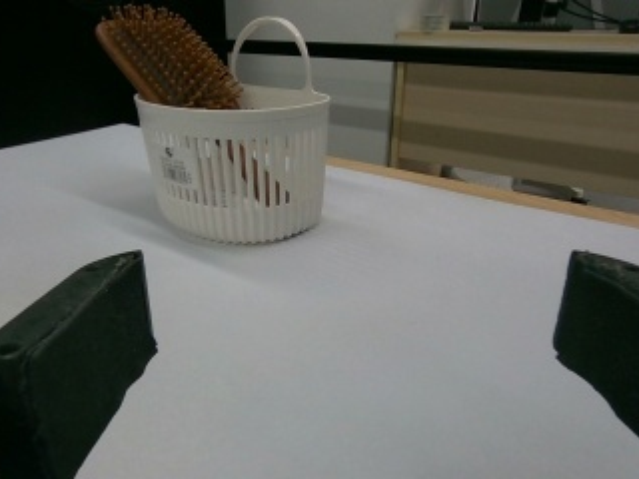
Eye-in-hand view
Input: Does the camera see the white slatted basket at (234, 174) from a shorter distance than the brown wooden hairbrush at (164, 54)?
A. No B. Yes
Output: B
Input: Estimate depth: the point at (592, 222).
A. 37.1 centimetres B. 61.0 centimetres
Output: A
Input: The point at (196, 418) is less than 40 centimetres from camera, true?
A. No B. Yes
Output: B
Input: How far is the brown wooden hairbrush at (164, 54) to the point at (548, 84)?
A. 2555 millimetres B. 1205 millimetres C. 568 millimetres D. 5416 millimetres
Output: B
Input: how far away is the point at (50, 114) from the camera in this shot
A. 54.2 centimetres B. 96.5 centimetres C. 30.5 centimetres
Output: B
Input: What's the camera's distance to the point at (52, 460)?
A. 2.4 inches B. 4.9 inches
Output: A
